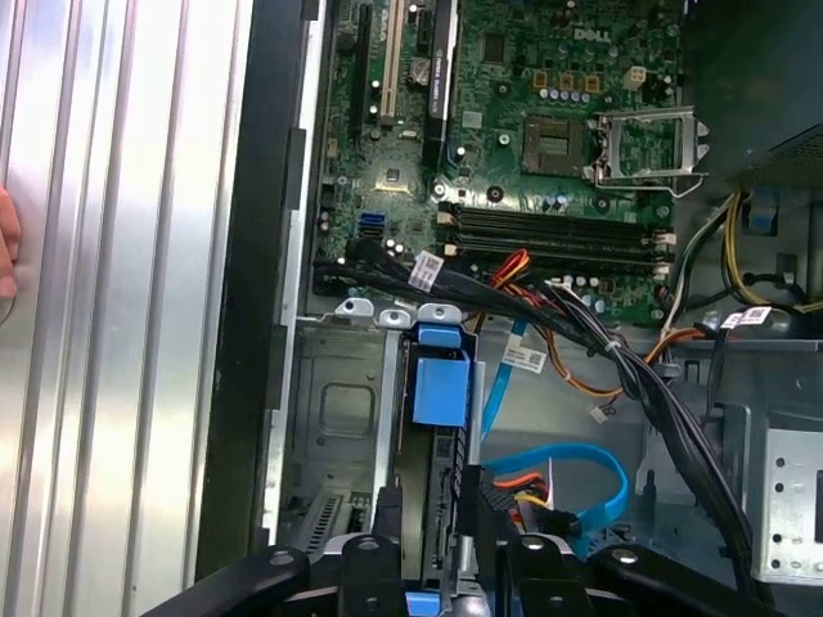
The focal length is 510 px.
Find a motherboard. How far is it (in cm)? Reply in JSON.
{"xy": [495, 127], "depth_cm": 35.4}
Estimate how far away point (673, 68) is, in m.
0.357
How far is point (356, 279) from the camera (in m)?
0.296
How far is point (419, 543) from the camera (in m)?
0.206
